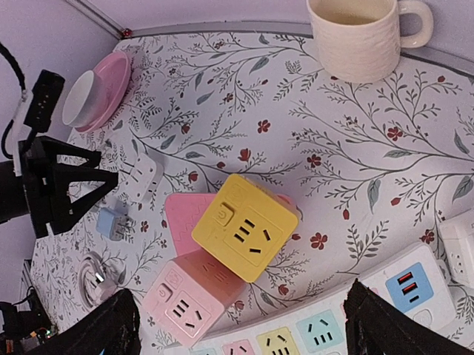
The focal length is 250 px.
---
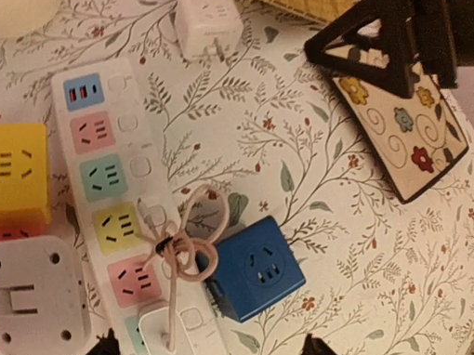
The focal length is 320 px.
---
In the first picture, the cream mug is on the right.
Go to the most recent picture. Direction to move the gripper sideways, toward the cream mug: left.
